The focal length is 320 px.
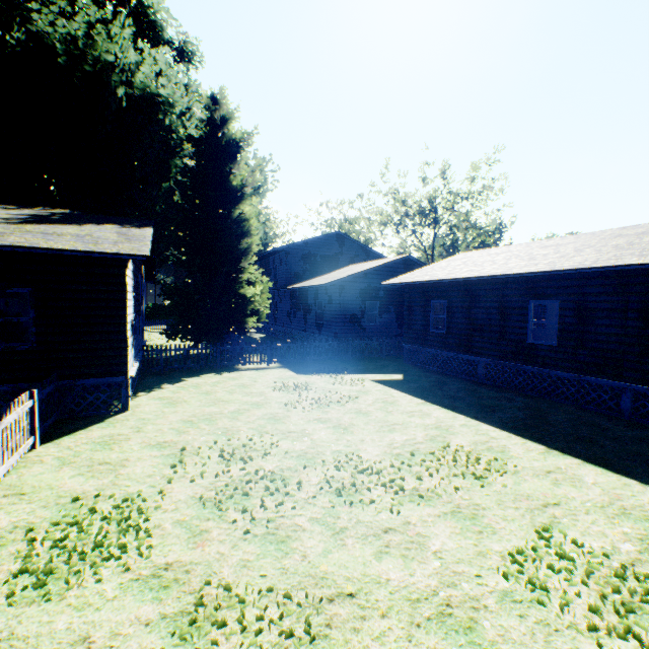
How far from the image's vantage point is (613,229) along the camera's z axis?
13859mm

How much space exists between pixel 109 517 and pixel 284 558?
2789 millimetres

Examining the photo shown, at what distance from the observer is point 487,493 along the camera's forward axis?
5727 mm

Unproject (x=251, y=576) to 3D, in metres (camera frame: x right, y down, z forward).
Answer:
(-0.87, 3.02, 3.89)

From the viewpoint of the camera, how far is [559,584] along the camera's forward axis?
386 centimetres

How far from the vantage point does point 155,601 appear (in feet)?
11.6

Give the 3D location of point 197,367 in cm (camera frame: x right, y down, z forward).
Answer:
(-613, 208, 1562)

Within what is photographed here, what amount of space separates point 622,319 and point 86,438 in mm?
15003

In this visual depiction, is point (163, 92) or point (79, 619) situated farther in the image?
point (163, 92)

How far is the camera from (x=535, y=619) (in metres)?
3.43

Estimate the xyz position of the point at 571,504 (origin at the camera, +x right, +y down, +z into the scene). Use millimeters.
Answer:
(4144, 3020, 5445)

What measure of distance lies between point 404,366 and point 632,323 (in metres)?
9.59

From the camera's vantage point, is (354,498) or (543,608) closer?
(543,608)

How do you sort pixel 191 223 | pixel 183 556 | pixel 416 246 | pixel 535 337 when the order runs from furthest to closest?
1. pixel 416 246
2. pixel 535 337
3. pixel 191 223
4. pixel 183 556

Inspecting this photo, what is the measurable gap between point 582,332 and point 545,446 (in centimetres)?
514

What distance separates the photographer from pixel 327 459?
6855 mm

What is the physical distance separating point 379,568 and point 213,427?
226 inches

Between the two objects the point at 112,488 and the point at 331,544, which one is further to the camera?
the point at 112,488

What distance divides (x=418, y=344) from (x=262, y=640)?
1561cm

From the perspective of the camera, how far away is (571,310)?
11.0m

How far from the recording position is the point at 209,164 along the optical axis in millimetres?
17703

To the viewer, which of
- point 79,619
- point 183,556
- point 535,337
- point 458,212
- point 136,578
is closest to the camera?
point 79,619

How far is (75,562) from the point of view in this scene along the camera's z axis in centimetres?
398
